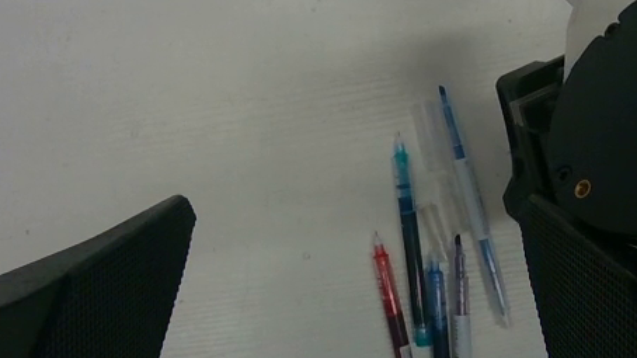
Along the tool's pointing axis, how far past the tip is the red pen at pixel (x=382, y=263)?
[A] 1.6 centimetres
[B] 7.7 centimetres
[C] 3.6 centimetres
B
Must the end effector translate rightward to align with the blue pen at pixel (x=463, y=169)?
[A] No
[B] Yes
B
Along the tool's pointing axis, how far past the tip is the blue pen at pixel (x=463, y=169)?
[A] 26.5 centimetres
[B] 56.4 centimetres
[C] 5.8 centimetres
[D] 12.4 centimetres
D
